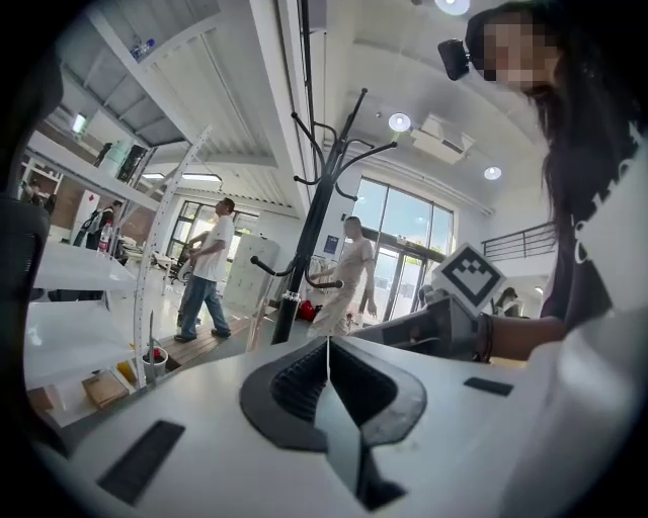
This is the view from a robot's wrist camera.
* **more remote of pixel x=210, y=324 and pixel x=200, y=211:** pixel x=200, y=211
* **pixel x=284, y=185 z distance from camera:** 2.90 metres
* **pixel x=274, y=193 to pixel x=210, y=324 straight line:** 3.02 metres
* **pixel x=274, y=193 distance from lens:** 3.37 metres
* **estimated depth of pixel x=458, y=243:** 3.98 metres
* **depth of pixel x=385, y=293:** 4.06 metres
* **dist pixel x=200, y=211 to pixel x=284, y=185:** 3.49 metres
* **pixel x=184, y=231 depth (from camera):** 3.95 metres
